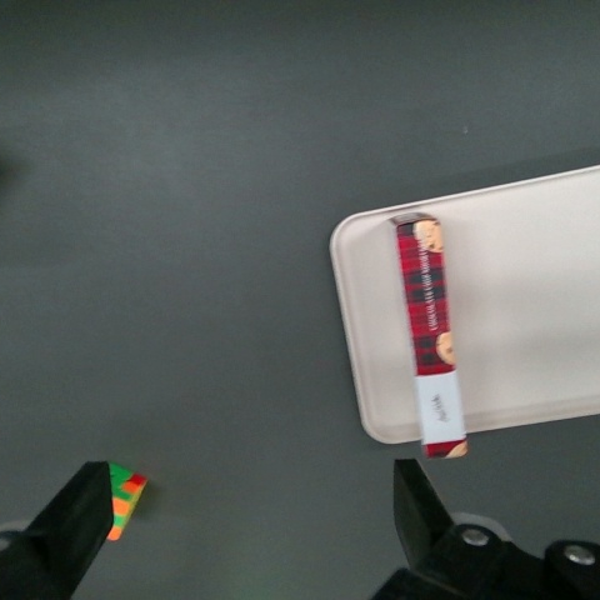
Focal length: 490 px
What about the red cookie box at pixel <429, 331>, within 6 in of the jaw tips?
Nope.

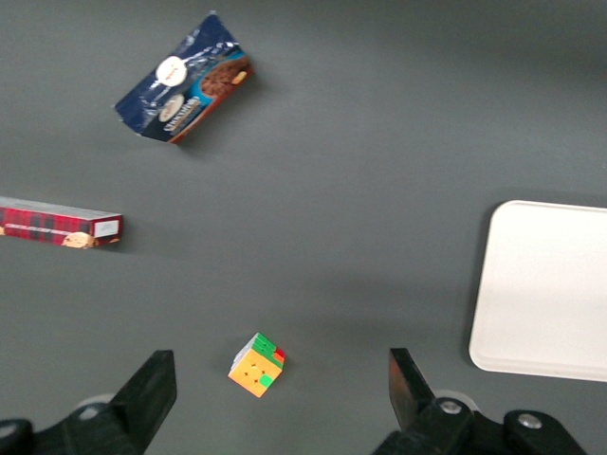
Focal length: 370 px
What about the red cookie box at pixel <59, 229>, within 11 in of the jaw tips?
Nope.

